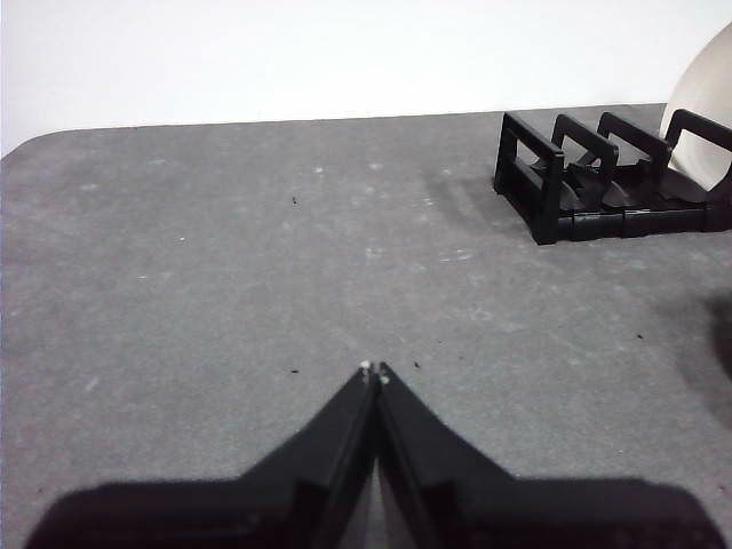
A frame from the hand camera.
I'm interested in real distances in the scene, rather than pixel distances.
est. distance the point at (538, 329) to the point at (684, 235) ... 207 mm
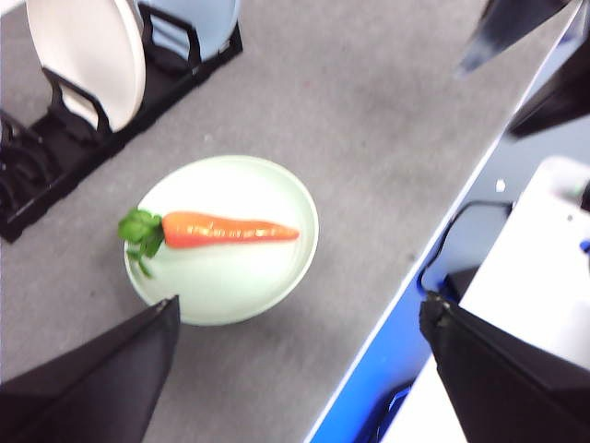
est. distance the point at (173, 135) to the point at (245, 325) ... 277 mm
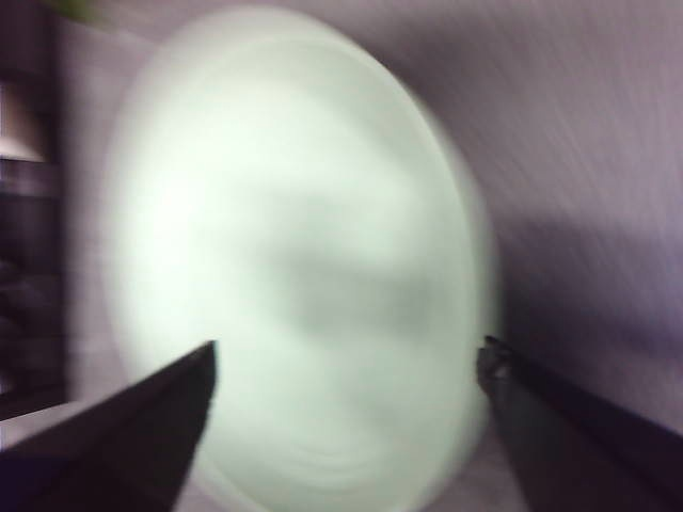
est. distance the point at (359, 122) to the point at (242, 333) ... 121 mm
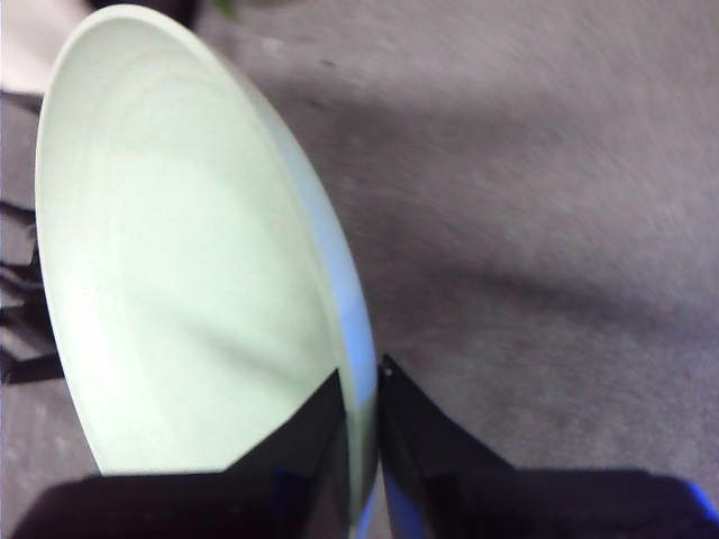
est. distance the point at (648, 444) to the point at (49, 151) ... 262 mm
